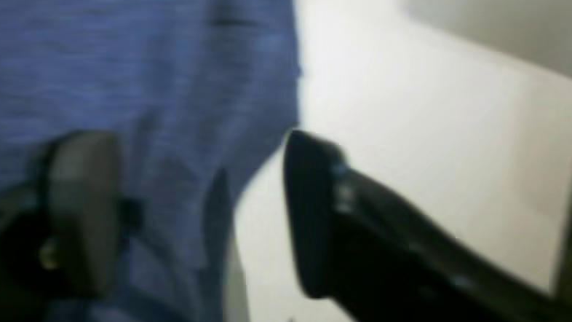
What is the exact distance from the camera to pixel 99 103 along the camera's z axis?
139 mm

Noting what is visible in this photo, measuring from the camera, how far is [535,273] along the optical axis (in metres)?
0.29

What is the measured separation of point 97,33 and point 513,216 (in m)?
0.27

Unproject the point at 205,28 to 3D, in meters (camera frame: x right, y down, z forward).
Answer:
(-0.031, -0.050, 0.151)

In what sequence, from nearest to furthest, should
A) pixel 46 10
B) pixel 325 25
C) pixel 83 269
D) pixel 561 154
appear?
1. pixel 83 269
2. pixel 46 10
3. pixel 325 25
4. pixel 561 154

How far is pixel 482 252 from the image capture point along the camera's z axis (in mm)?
266

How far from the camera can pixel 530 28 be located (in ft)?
0.86

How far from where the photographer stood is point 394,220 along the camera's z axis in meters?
0.07

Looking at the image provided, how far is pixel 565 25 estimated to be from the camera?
279mm

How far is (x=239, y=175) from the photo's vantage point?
6.84 inches

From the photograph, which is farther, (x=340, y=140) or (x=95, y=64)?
(x=340, y=140)

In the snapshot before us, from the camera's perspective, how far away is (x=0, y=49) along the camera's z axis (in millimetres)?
122

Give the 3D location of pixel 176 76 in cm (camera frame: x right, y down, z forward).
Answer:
(-4.2, -3.2, 14.9)

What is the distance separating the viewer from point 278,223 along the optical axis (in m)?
0.19

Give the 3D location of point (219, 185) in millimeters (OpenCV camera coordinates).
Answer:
(-29, 10, 167)

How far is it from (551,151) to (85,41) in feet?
0.94

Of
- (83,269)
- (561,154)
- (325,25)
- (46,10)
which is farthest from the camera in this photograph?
(561,154)

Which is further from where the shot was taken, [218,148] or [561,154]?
[561,154]

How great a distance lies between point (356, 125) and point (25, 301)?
0.17 meters

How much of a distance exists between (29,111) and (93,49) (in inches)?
1.24

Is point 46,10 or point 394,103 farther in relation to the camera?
point 394,103

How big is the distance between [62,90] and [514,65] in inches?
9.74
